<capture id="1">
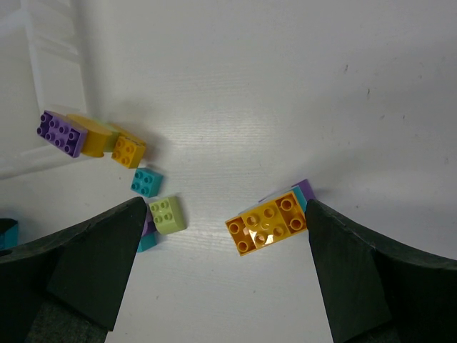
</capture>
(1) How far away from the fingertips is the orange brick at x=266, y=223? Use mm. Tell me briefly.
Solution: Measured at the fingertips, my distance to the orange brick at x=266, y=223 is 83 millimeters.
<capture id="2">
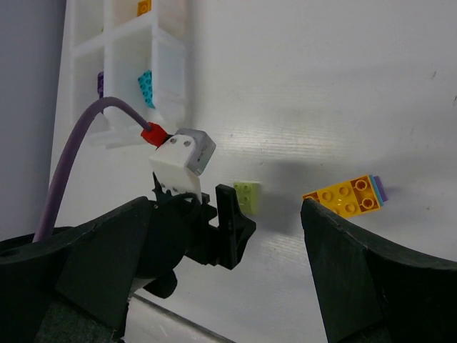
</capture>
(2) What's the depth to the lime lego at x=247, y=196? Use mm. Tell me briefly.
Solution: The camera sees the lime lego at x=247, y=196 at a depth of 409 millimeters.
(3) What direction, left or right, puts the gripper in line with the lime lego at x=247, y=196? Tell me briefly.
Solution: Relative to the end effector, the lime lego at x=247, y=196 falls on the right.
